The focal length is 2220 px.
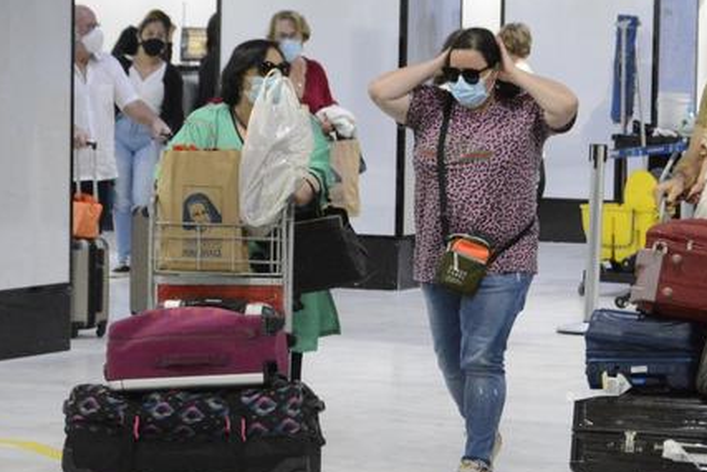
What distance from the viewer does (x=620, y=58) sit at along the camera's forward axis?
1795 cm

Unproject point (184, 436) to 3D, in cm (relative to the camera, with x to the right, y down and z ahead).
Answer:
(-56, 66, 737)

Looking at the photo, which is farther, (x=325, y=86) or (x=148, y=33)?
(x=148, y=33)

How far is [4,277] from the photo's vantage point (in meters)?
12.7

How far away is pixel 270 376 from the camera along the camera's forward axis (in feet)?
24.6

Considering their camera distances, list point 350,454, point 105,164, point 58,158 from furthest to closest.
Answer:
point 105,164 → point 58,158 → point 350,454

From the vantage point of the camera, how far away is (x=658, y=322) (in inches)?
304

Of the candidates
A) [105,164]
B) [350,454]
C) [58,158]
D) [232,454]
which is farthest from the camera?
[105,164]

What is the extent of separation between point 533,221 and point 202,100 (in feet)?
34.5

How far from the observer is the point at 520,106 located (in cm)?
819

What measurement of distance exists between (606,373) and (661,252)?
18.3 inches

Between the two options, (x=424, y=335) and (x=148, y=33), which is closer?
(x=424, y=335)

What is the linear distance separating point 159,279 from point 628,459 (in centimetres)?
180

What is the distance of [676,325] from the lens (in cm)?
768

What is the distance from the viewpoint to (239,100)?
8461mm

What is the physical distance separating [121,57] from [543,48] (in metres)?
5.51

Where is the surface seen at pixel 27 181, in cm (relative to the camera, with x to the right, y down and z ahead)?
(-188, -31, 1288)

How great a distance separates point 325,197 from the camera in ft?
26.3

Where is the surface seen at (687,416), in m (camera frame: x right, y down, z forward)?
(1.15, 0.62, 7.58)

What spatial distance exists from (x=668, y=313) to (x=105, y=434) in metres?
1.99

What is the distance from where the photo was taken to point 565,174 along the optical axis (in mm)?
22579

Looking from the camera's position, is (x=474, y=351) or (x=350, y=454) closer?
(x=474, y=351)

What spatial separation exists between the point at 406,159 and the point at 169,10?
36.4 ft
